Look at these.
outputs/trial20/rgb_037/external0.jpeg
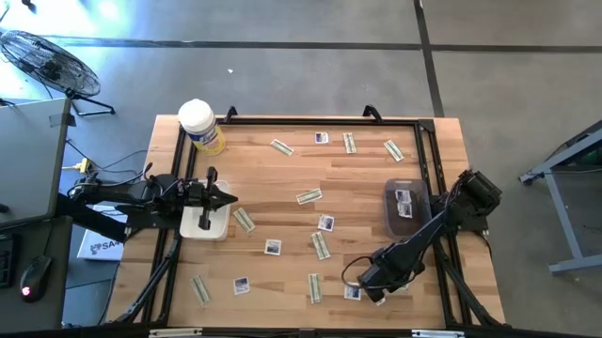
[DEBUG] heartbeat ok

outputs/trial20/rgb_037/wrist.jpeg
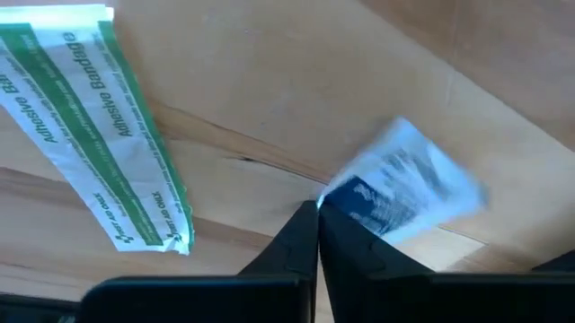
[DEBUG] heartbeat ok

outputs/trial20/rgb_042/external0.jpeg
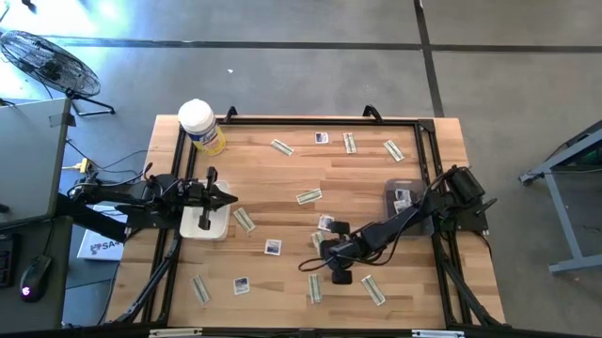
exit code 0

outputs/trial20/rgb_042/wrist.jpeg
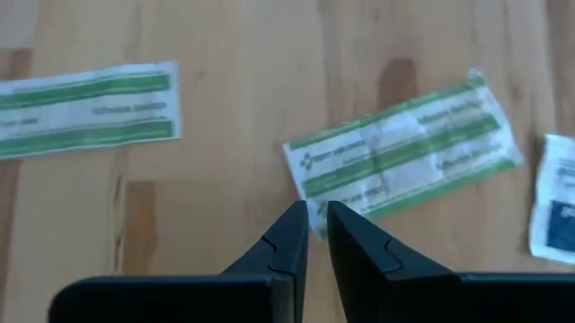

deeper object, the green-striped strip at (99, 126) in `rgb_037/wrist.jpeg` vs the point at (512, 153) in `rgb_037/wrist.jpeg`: the point at (512, 153) in `rgb_037/wrist.jpeg`
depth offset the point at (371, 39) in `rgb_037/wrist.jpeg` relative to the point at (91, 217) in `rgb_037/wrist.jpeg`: -4.0 centimeters
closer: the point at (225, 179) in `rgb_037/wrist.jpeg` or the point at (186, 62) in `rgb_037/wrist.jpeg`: the point at (186, 62) in `rgb_037/wrist.jpeg`
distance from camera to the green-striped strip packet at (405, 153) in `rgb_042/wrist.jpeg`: 12.1 centimeters
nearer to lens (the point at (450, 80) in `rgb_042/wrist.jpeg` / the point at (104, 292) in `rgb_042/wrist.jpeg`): the point at (104, 292) in `rgb_042/wrist.jpeg`
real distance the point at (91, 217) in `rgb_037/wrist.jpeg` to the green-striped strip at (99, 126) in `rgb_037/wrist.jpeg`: 5.0 centimeters
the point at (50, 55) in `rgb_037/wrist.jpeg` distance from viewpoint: 6.9 centimeters
